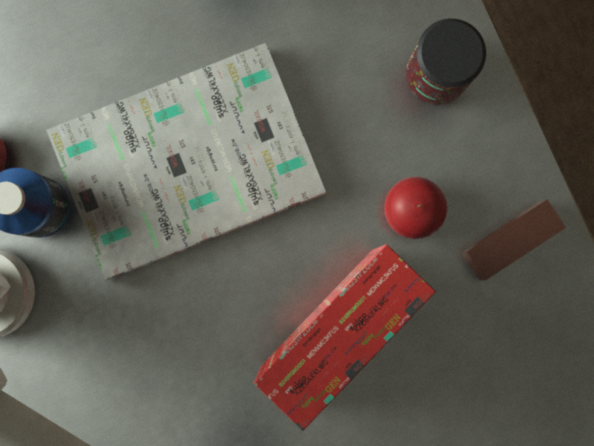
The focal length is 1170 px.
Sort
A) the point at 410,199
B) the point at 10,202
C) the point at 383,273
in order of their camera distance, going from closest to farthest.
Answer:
the point at 383,273
the point at 10,202
the point at 410,199

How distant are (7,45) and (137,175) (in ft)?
0.658

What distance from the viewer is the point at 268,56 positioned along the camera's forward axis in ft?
3.934

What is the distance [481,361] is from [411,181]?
20.4cm

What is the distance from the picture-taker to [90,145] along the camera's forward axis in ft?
3.920

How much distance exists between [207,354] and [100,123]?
26.2 cm

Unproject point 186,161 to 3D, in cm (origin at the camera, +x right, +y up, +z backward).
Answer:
(-11.2, 6.2, -119.4)

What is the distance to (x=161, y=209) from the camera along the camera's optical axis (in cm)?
119.2

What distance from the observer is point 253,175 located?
1.193m

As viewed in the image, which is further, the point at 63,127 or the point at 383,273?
the point at 63,127

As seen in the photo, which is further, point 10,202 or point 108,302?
point 108,302

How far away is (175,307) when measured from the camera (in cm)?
121.7

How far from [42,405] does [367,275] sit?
407mm

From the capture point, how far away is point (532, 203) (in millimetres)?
1221

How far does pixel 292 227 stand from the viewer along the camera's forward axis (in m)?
1.220

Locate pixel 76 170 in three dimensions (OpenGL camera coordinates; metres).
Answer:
(-0.225, 0.053, -1.194)

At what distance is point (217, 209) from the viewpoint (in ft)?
3.909

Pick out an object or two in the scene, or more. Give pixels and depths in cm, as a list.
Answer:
- bottle (31, 204): 110.6 cm
- can (445, 61): 110.6 cm
